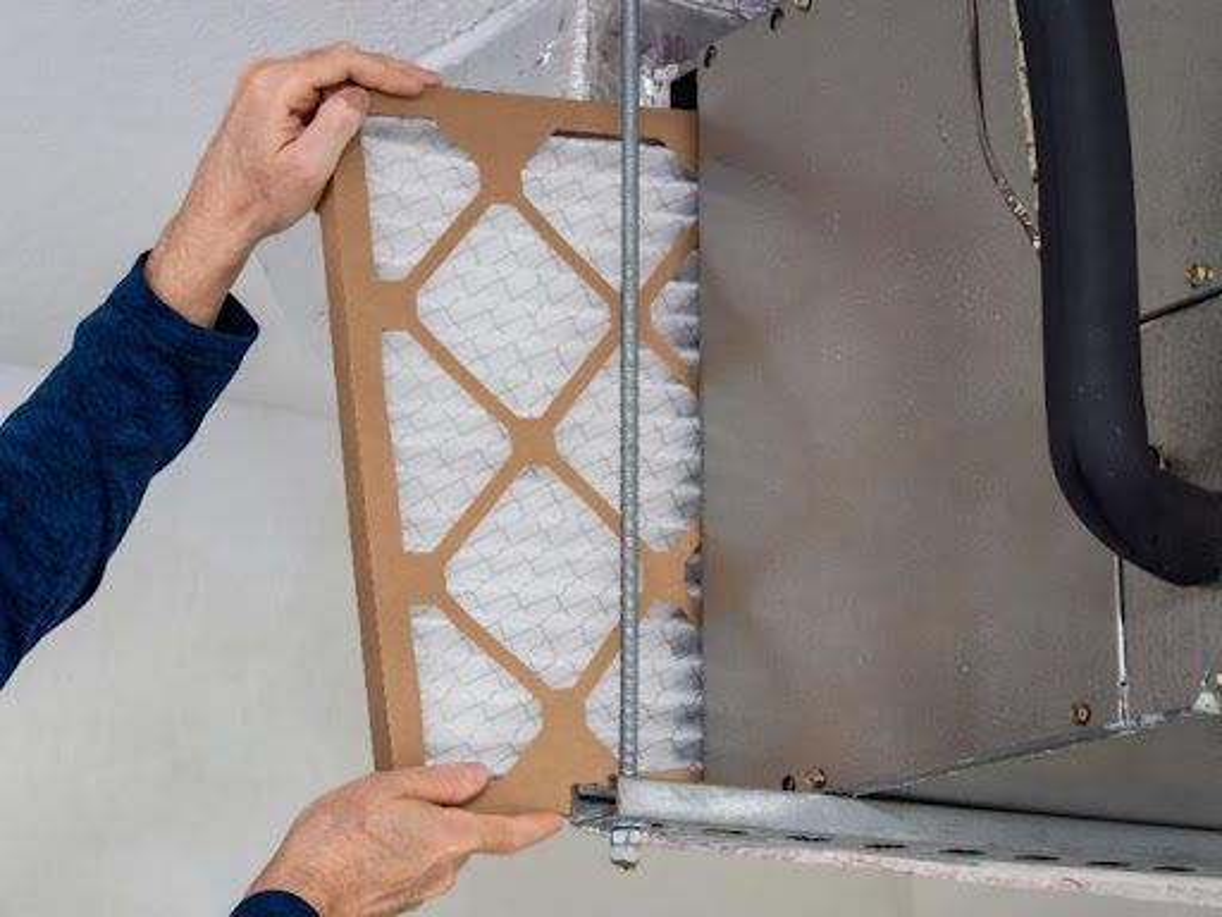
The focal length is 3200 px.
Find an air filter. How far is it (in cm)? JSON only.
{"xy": [516, 435], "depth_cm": 204.8}
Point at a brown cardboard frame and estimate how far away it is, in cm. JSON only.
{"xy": [371, 440], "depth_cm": 200.4}
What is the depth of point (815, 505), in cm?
198.0
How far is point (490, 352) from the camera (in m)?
2.05
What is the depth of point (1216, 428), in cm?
166.2
